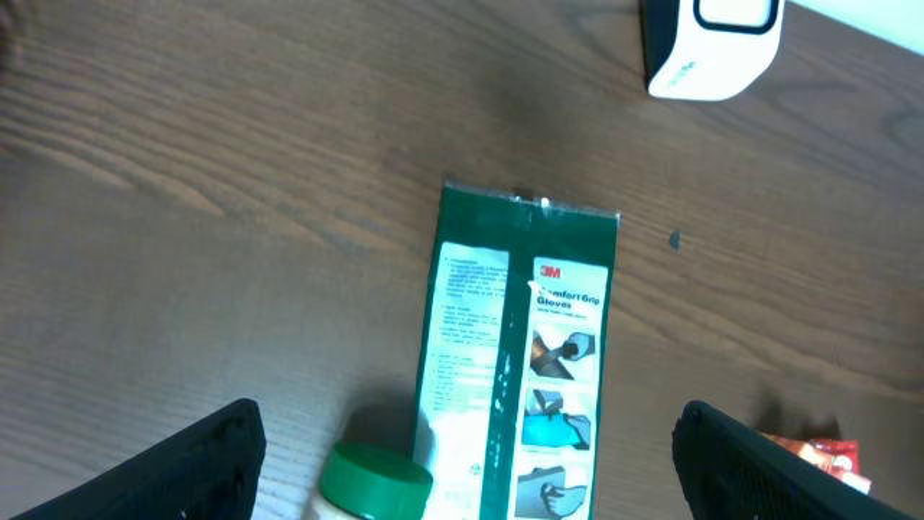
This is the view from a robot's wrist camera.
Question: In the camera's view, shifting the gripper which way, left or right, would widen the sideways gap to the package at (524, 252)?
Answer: left

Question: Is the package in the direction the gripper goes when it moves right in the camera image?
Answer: yes

